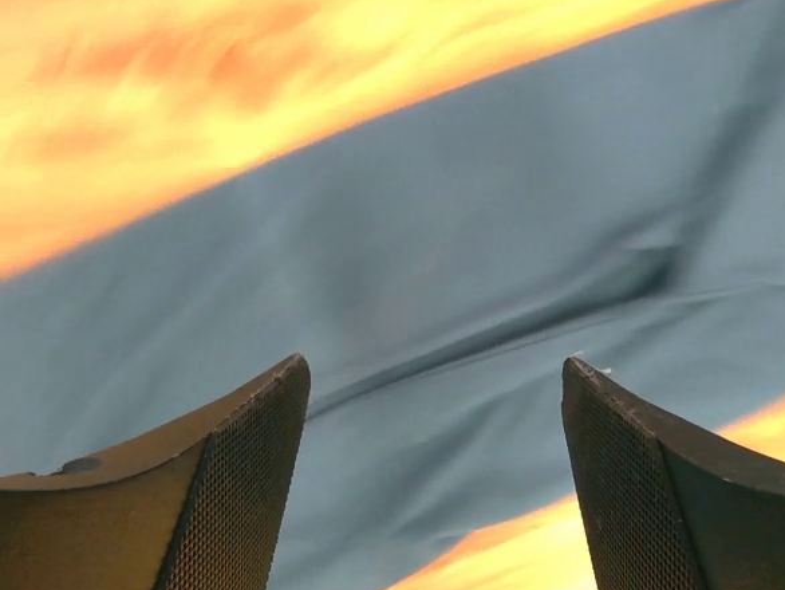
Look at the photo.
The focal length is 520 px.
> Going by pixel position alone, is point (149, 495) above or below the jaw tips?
below
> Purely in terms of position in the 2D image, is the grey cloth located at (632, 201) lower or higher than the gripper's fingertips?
higher
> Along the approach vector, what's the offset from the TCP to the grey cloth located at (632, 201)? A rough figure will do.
15 centimetres
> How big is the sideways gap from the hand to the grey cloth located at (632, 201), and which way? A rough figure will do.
right by 11 centimetres
